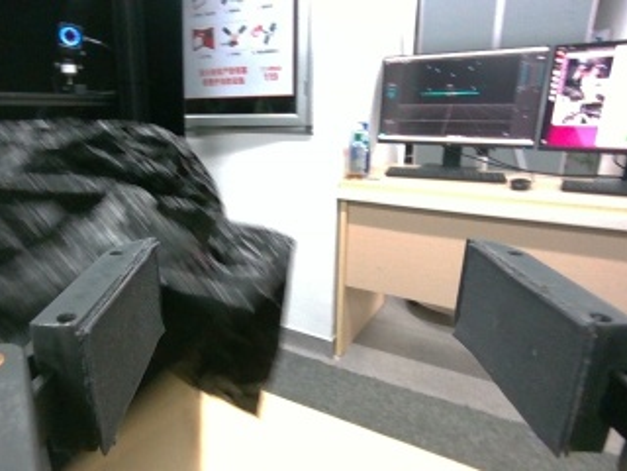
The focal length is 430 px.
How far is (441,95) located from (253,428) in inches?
60.68

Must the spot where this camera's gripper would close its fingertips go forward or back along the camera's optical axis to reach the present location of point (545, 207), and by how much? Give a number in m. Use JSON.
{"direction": "forward", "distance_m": 1.193}

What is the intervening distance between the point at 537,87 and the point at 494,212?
54.5 centimetres

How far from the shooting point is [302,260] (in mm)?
1736

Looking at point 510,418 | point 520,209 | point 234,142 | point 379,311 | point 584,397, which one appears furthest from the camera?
point 379,311

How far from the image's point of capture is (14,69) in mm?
1240

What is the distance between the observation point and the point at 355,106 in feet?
5.33

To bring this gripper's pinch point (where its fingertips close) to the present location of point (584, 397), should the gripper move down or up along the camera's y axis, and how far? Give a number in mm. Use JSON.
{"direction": "down", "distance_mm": 19}

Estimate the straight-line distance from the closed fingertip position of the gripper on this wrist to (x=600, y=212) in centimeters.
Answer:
138.4

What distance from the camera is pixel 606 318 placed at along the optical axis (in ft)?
0.23

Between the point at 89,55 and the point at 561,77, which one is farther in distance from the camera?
the point at 561,77

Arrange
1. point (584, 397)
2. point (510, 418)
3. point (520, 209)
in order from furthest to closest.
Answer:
point (510, 418)
point (520, 209)
point (584, 397)

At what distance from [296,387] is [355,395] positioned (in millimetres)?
215

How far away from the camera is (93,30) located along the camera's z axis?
55.44 inches

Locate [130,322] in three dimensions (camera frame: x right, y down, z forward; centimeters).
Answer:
(-3.4, 1.6, 7.7)

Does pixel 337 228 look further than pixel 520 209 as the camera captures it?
Yes

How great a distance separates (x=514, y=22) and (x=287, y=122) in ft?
3.62

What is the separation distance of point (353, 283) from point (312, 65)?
0.82 meters

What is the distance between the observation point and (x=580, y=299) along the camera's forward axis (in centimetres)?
7.4

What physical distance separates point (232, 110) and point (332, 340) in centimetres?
101.5

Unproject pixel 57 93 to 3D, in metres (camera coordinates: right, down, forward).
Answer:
(-0.865, -0.482, 1.357)

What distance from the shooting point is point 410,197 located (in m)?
1.47

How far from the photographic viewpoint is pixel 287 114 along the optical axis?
156.3cm

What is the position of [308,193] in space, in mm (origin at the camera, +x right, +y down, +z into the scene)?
(-23, -161, 1640)

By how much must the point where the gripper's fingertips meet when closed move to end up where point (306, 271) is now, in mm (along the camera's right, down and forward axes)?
(-30, 141, 1628)

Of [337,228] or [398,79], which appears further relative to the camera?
[398,79]

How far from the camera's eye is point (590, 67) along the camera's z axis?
1481mm
